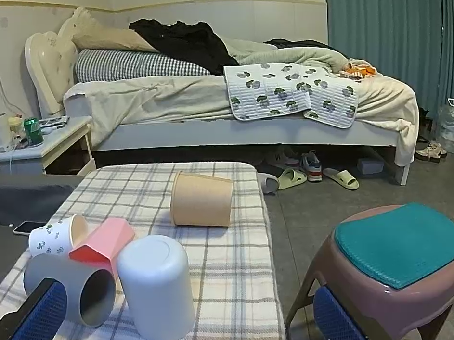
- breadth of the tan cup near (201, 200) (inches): 3.4
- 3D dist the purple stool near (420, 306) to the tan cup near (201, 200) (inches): 16.1
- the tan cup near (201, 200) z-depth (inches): 16.9
